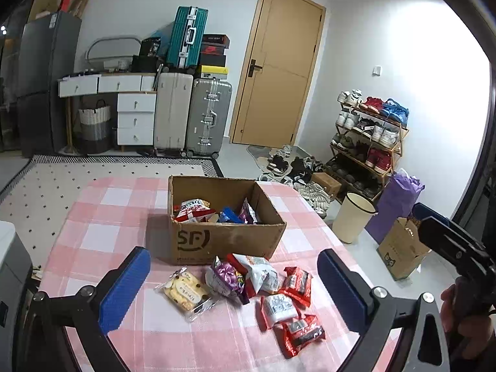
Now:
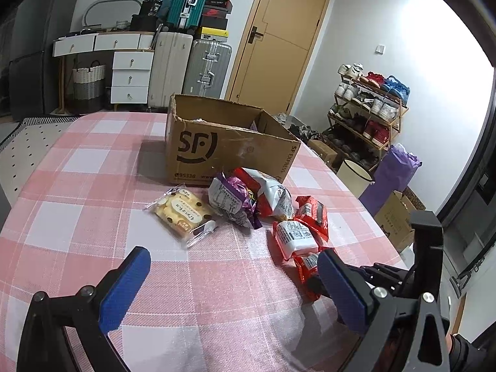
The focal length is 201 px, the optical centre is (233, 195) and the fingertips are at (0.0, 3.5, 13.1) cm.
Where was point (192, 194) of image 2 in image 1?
[192, 276]
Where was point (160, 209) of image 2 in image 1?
[167, 290]
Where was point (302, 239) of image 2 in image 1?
[284, 311]
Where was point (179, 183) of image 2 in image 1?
[182, 265]
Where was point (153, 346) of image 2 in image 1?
out of view
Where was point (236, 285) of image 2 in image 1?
[229, 347]
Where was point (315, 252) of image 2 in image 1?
[296, 319]
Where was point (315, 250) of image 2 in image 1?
[296, 318]
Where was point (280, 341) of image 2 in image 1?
out of view
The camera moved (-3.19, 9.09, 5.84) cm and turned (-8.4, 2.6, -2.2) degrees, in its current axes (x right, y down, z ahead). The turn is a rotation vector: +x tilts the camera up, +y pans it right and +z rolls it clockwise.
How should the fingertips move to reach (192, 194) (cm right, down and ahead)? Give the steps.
Same point in image 1: (192, 276)
Lens distortion: too large to triangulate
Depth ≈ 28.3 cm
Right of the camera = (x − centre x) × depth ÷ focal length = (192 − 233) × 28.3 ÷ 201 = -5.8 cm
Down from the camera = (y − centre y) × depth ÷ focal length = (194 − 195) × 28.3 ÷ 201 = -0.1 cm
Offset = (right, down, depth) − fingertips = (-5.8, -0.1, 28.3) − (0.0, 3.5, 13.1) = (-5.8, -3.6, 15.2) cm
Would the fingertips close on that exact spot? no
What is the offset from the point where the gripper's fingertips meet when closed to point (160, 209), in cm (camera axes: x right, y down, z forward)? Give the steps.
Same point in image 1: (167, 290)
Lens distortion: too large to triangulate
Depth ≈ 24.7 cm
Right of the camera ≈ -9.4 cm
Down from the camera ≈ 1.8 cm
Offset = (right, down, depth) − fingertips = (-9.4, 1.8, 24.7) − (0.0, 3.5, 13.1) = (-9.4, -1.7, 11.6) cm
Would the fingertips close on that exact spot? no
